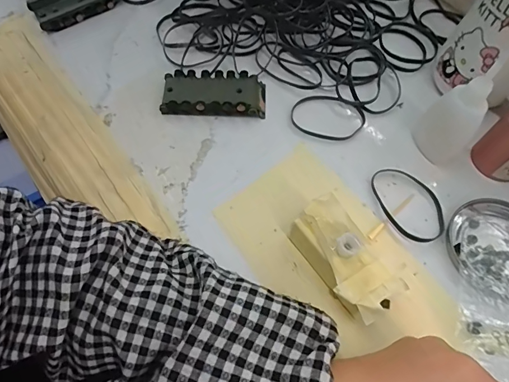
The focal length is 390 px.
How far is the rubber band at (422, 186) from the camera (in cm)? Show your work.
Endpoints: (384, 168), (434, 240)
Actual size ≈ 7.2 cm
Size in pixels = √((434 − 384)² + (240 − 168)²) = 88 px
Depth = focal length × actual size ÷ size in pixels = 390 × 7.2 ÷ 88 = 31.9 cm
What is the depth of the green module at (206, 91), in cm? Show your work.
Endpoints: (163, 90), (265, 95)
Actual size ≈ 9.7 cm
Size in pixels = √((265 − 163)² + (95 − 90)²) = 102 px
Depth = focal length × actual size ÷ size in pixels = 390 × 9.7 ÷ 102 = 37.1 cm
